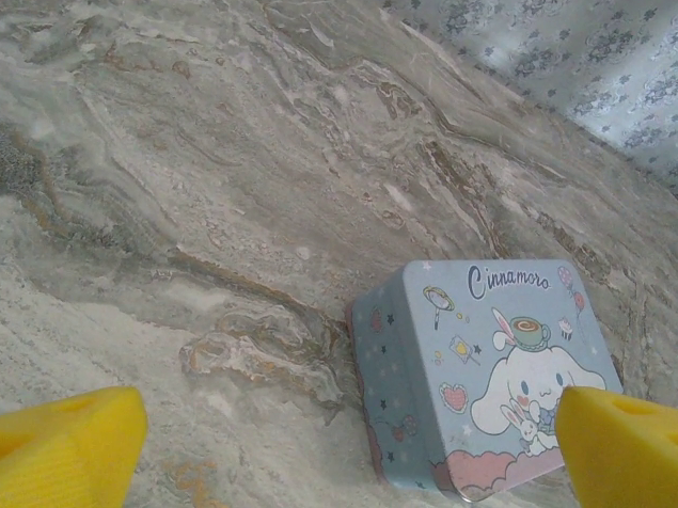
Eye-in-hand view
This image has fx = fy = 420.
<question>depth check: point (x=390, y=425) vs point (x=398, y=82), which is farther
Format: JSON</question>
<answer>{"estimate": "point (x=398, y=82)"}</answer>
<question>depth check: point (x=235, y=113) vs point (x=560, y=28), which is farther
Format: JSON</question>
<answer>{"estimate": "point (x=560, y=28)"}</answer>
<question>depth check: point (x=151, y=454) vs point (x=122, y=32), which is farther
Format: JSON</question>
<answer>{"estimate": "point (x=122, y=32)"}</answer>
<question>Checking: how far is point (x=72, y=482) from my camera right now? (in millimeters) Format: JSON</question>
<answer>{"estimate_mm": 71}</answer>
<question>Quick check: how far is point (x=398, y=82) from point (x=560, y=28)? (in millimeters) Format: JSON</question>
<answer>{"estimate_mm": 221}</answer>
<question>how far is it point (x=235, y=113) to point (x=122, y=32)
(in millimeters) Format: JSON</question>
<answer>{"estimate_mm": 95}</answer>
